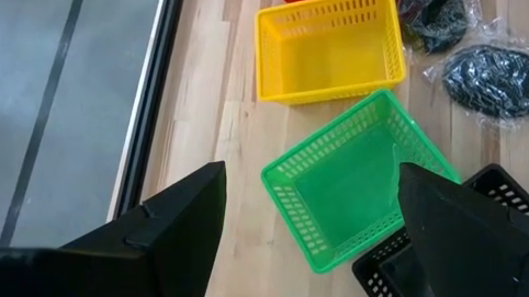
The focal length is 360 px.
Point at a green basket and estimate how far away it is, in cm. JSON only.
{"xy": [350, 185], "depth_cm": 37.9}
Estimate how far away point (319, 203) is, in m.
0.382
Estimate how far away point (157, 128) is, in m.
0.471
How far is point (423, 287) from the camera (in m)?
0.335
